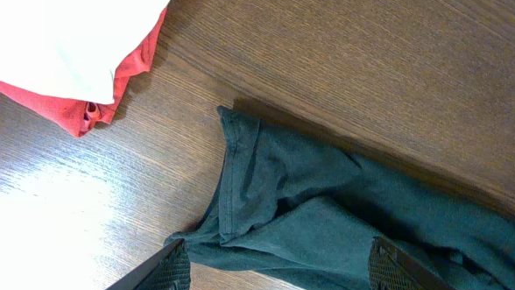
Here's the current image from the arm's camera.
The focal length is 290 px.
In this picture, the white cloth near x=71, y=33 is positioned, with respect to the navy garment near x=308, y=199, to the left.
Sliding the navy garment near x=308, y=199 over to the white cloth near x=71, y=33 would move it in the image in this vertical direction: up.
In this photo, the way the navy garment near x=308, y=199 must go, left or right, to reach the red cloth near x=76, y=115 is left.
The way the red cloth near x=76, y=115 must go, vertically in the frame, to land at the navy garment near x=308, y=199 is down.
